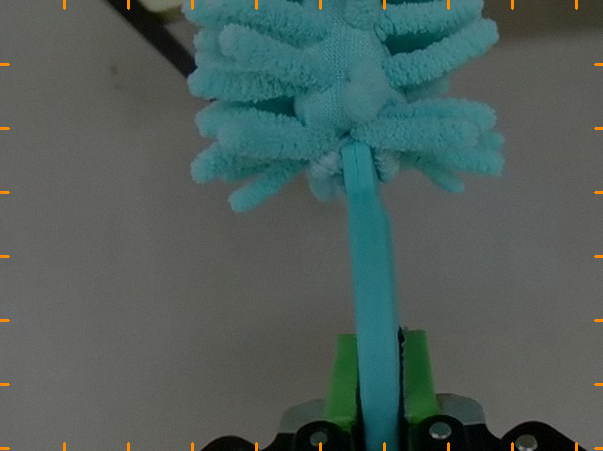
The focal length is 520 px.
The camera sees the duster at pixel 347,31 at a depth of 5 inches.
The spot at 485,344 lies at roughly 13 inches from the camera.
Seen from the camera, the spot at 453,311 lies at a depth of 13 inches.
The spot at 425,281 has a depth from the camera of 13 inches.
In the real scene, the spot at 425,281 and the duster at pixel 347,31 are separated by 10 inches, point to point.
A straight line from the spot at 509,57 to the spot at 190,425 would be 13 inches long.
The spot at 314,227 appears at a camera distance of 13 inches.
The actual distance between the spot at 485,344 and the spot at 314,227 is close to 5 inches.
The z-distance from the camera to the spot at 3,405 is 14 inches.
